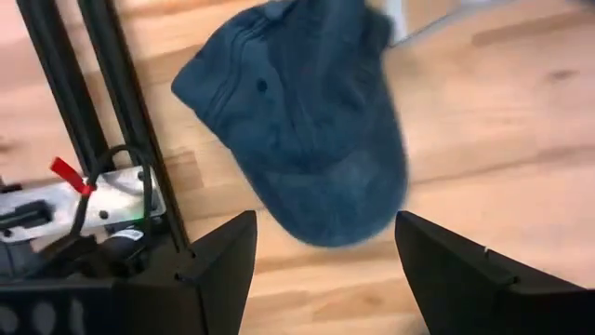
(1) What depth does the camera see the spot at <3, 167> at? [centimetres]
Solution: 31cm.
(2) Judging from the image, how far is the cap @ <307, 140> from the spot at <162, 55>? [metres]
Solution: 0.16m.
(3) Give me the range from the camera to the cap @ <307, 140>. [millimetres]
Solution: 230mm.
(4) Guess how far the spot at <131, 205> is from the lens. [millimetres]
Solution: 286mm.
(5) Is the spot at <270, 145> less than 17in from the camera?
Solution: Yes.
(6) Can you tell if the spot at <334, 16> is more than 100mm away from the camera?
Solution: Yes.
